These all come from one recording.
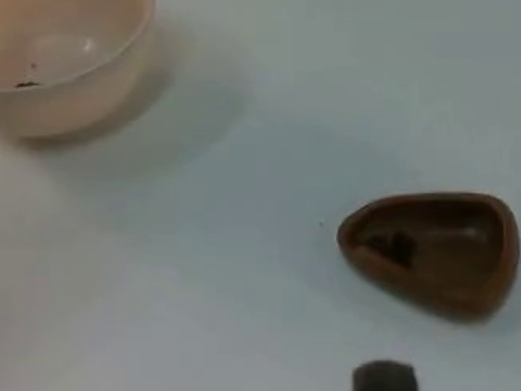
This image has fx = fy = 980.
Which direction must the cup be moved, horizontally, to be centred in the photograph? left
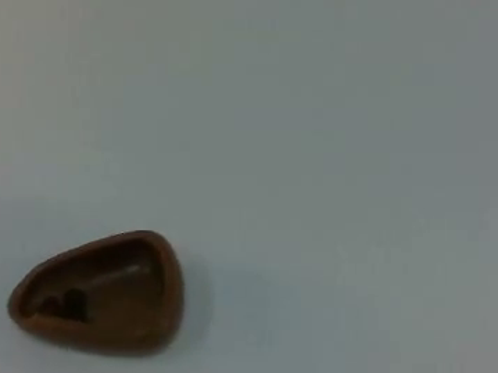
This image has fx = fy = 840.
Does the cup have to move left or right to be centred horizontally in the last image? right
